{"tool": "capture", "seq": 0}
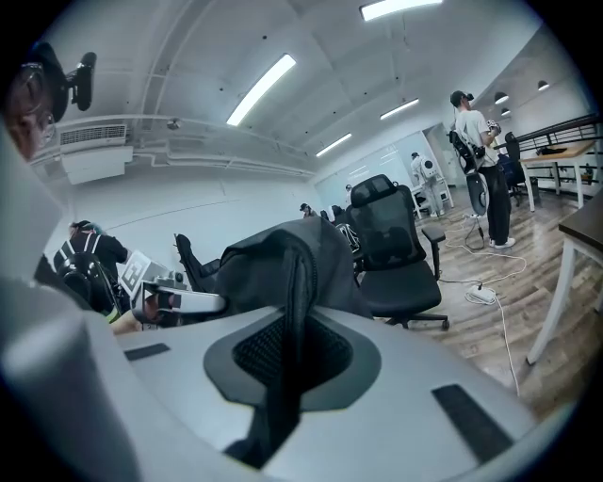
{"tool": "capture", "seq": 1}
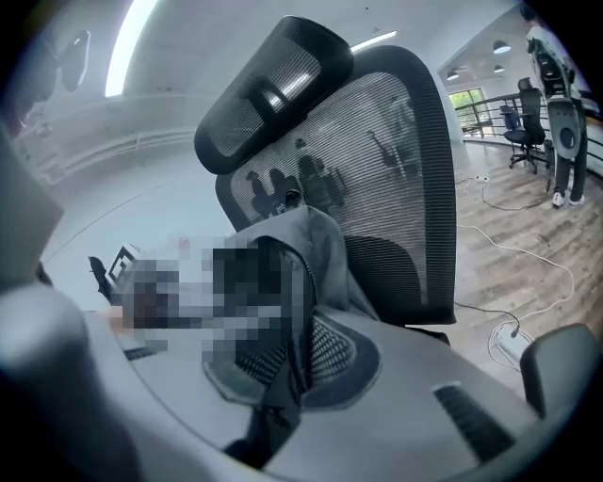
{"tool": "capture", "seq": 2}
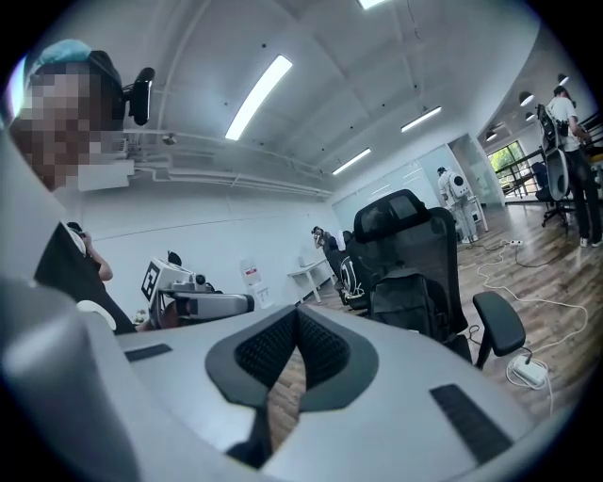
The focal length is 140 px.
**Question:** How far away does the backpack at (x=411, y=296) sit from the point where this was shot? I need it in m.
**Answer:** 0.40 m

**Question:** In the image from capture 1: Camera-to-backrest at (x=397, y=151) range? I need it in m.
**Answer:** 0.16 m

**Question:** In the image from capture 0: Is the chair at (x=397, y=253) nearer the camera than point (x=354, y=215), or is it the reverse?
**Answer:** the chair at (x=397, y=253)

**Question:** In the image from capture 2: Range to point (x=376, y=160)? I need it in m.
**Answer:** 4.00 m

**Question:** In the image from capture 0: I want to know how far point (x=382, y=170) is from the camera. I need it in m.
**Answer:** 4.09 m

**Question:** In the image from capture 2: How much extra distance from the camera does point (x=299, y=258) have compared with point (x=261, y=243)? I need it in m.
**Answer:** 0.54 m

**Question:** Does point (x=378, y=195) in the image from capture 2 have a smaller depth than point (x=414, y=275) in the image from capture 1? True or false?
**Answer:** false

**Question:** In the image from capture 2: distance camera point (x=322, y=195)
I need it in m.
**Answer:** 4.95 m

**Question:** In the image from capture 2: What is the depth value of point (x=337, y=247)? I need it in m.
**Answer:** 1.82 m

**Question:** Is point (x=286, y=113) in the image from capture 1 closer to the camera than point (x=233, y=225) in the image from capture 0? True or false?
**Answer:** true

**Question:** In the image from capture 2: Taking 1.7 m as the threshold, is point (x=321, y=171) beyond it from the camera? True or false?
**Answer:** true

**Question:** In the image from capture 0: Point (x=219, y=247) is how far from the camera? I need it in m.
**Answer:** 2.30 m

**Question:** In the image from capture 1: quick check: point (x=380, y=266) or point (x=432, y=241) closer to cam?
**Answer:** point (x=432, y=241)

